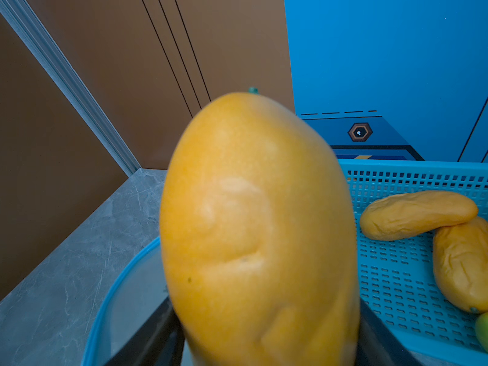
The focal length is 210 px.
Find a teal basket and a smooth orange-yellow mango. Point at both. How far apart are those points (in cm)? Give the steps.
Teal basket: pixel (430, 325), depth ≈ 27.6 cm
Smooth orange-yellow mango: pixel (259, 229), depth ≈ 5.8 cm
Difference in the image plane ≈ 28.3 cm
Depth difference = 27.6 - 5.8 = 21.8 cm
Total distance = √(difference in the image plane² + depth difference²) = √(28.3² + 21.8²) = 35.7 cm
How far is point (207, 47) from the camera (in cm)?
41.6
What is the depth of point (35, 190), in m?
0.519
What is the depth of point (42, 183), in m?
0.533
